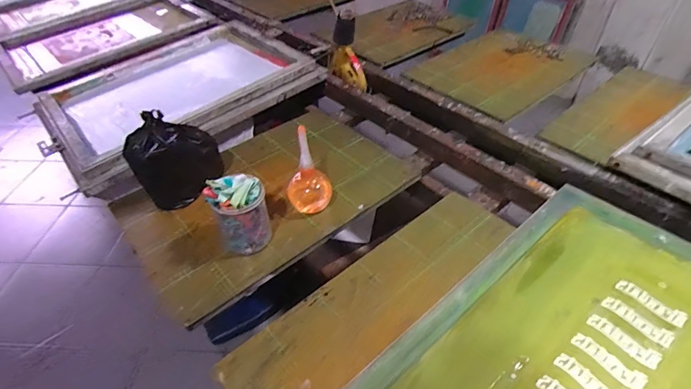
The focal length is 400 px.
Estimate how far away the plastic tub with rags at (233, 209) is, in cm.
74.2
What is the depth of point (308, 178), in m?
0.77
